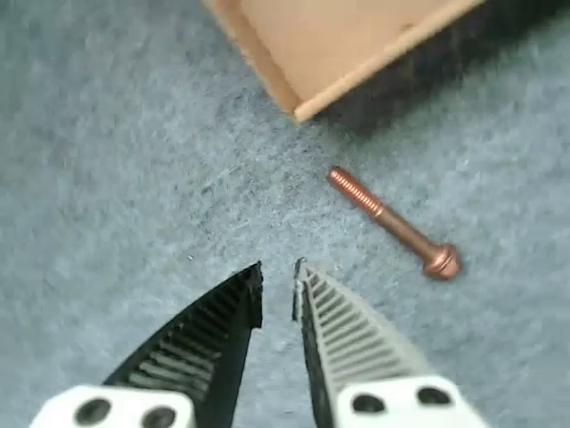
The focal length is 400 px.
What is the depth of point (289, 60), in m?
0.178
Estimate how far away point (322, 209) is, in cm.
19.9
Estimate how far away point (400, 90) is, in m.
0.178
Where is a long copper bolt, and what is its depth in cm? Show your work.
Location: (392, 224)
Endpoints: (335, 187), (458, 272)
Apparent span = √((458 - 335)² + (272 - 187)²) = 150 px
True span ≈ 7.2 cm
Distance from the camera = focal length · true span / apparent span = 400 · 7.2 / 150 = 19.2 cm
